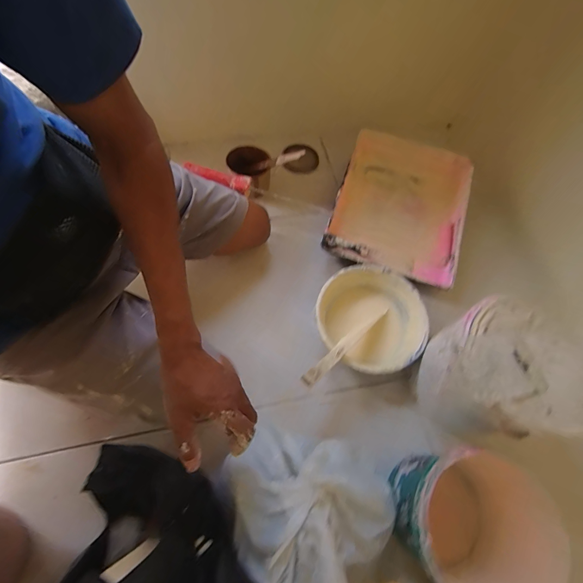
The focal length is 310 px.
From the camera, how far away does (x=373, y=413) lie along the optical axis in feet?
1.812

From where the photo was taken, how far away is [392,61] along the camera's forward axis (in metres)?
0.883

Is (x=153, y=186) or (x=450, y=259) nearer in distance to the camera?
(x=153, y=186)

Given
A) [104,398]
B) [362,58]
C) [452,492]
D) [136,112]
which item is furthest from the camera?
[362,58]

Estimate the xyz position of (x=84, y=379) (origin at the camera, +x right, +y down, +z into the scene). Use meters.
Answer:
(-0.250, 0.106, 0.374)

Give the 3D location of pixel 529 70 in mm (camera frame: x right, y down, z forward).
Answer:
(492, -457, 641)

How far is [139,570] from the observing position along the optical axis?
0.322 m

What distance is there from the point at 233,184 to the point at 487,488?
0.678m

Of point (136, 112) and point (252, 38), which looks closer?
point (136, 112)

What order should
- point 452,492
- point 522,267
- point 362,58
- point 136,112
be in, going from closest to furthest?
1. point 136,112
2. point 452,492
3. point 362,58
4. point 522,267

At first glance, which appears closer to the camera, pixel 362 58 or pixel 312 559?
pixel 312 559

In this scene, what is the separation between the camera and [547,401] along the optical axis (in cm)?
37.7

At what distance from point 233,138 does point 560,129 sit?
0.842 metres

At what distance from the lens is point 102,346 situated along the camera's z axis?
383 millimetres

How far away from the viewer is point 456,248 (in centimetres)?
68.7

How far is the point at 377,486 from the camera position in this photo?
42.4 cm

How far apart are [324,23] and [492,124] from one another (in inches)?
22.60

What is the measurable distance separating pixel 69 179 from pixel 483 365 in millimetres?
504

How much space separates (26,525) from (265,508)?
14.35 inches

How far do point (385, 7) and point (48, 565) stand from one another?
4.053 feet

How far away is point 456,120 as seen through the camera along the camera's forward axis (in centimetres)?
93.0

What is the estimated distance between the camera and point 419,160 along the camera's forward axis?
0.774 m

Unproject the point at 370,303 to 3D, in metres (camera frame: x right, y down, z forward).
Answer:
(0.159, 0.025, 0.625)
